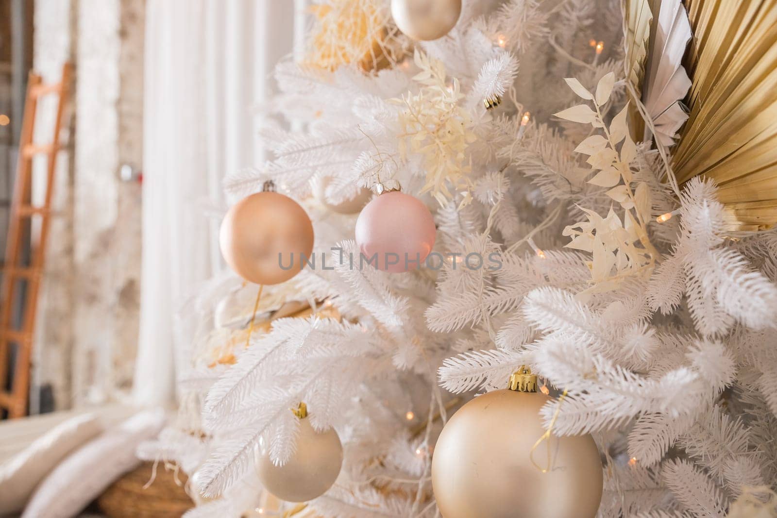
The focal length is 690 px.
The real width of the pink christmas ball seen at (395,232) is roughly 2.5 inches.
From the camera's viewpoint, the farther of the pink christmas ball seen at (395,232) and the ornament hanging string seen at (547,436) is the pink christmas ball.
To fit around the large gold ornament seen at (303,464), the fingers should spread 2.6 inches.
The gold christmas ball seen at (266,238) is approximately 3.2 inches in width.
